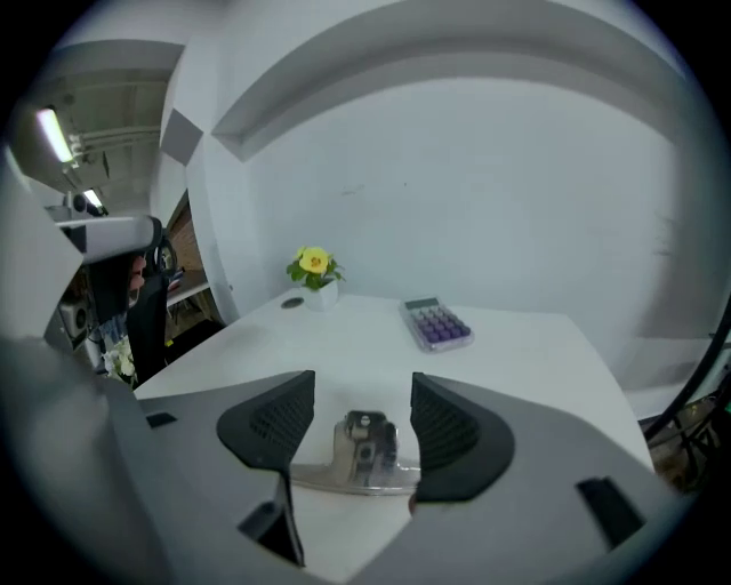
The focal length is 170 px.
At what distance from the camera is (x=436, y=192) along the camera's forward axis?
0.399m

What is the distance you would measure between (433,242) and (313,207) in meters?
0.422

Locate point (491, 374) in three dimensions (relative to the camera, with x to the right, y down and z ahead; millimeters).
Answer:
(188, 128, 216)

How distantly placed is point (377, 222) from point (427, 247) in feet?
0.542

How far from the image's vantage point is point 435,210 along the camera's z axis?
0.420 metres

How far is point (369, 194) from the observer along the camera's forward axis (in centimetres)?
47.3

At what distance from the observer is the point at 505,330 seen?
29.7 centimetres

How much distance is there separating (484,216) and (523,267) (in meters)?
0.178

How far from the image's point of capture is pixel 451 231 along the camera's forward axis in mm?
424

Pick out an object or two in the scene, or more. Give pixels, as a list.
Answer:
- metal clip (367, 451)

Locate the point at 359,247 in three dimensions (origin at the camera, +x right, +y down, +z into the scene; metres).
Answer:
(-0.029, -0.138, 0.557)

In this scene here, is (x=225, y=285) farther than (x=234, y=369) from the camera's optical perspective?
Yes

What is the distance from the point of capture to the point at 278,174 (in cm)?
56.8

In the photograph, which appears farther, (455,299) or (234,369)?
(455,299)

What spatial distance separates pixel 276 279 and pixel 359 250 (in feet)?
1.636

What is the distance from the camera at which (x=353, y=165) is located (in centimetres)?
45.2

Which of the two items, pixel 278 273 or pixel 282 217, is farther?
pixel 278 273

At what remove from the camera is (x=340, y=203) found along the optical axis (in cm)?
52.1
